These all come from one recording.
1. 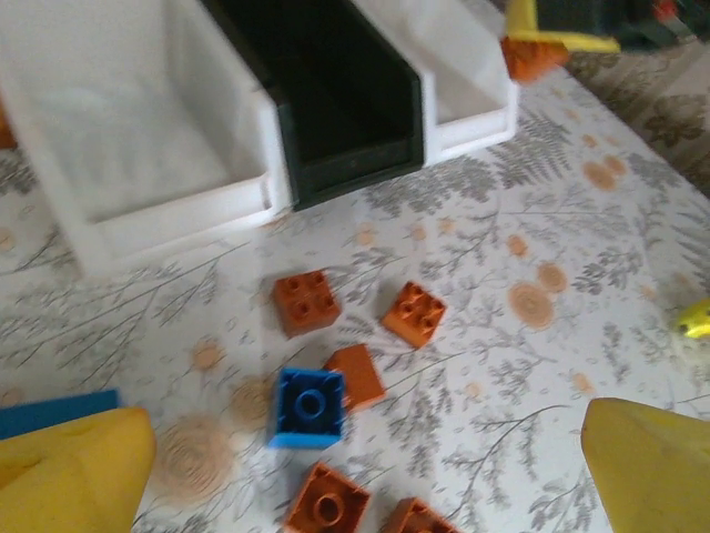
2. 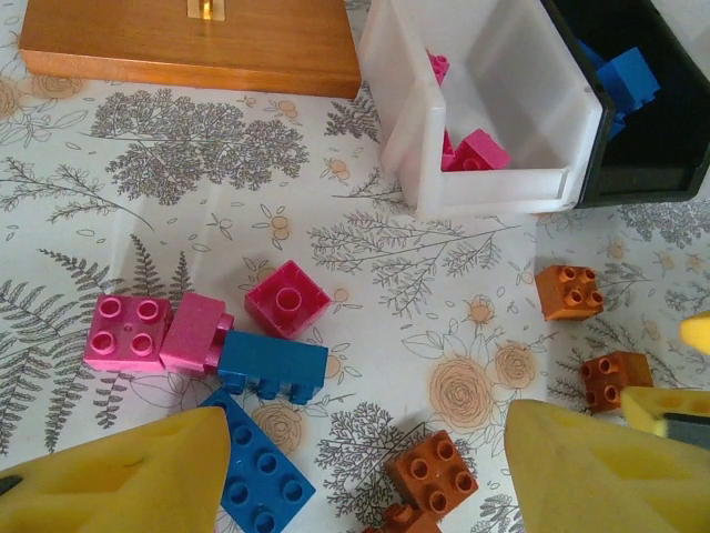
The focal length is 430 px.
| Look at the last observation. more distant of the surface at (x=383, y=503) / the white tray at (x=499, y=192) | the white tray at (x=499, y=192) |
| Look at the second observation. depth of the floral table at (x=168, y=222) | 0.246 meters |
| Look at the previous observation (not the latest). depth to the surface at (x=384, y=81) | 0.328 meters |
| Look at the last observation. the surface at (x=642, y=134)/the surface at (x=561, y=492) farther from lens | the surface at (x=642, y=134) |
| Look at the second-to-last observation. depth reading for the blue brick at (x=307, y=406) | 0.209 meters |
